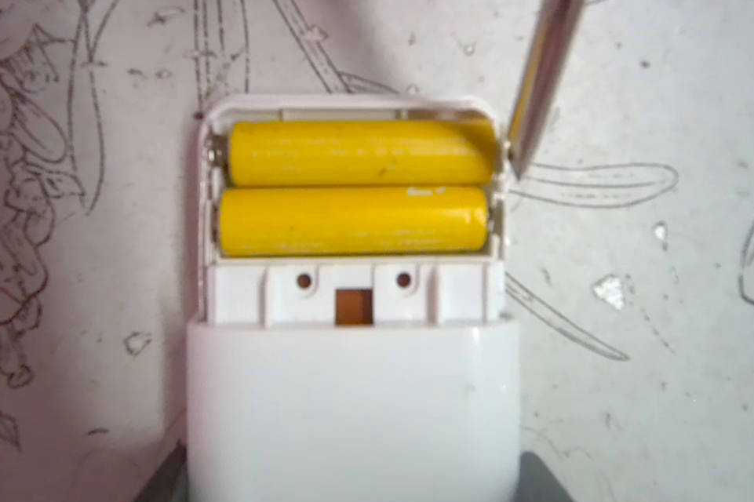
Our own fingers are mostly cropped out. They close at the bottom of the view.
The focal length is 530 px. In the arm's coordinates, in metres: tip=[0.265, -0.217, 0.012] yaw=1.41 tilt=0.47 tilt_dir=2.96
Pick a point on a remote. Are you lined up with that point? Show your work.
Remote: at (352, 438)
Going straight down, the gripper lands at: (348, 488)
Gap right in the picture ≈ 0.000 m
Gap up in the picture ≈ 0.014 m
Picture right, in the arm's axes = (cos(yaw), sin(yaw)) = (cos(1.41), sin(1.41)) = (0.160, 0.987)
Picture up, in the arm's axes = (-sin(yaw), cos(yaw)) = (-0.987, 0.160)
Move = gap right · picture right + gap up · picture up = 0.000 · (0.160, 0.987) + 0.014 · (-0.987, 0.160) = (-0.014, 0.002) m
Target = tip + move = (0.265, -0.217) + (-0.014, 0.002) = (0.251, -0.215) m
Distance to move = √((-0.014)² + 0.002²) = 0.014 m
Lined up (within 0.02 m)? 0.014 < 0.02, so yes
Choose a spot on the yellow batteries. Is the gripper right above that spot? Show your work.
Yellow batteries: at (358, 186)
Going straight down, the gripper lands at: (348, 488)
Gap right in the picture ≈ 0.001 m
Gap up in the picture ≈ 0.051 m
Picture right, in the arm's axes = (cos(yaw), sin(yaw)) = (cos(1.41), sin(1.41)) = (0.160, 0.987)
Picture up, in the arm's axes = (-sin(yaw), cos(yaw)) = (-0.987, 0.160)
Move = gap right · picture right + gap up · picture up = 0.001 · (0.160, 0.987) + 0.051 · (-0.987, 0.160) = (-0.050, 0.009) m
Target = tip + move = (0.265, -0.217) + (-0.050, 0.009) = (0.215, -0.208) m
Distance to move = √((-0.050)² + 0.009²) = 0.051 m
Lined up (within 0.02 m)? 0.051 ≥ 0.02, so no
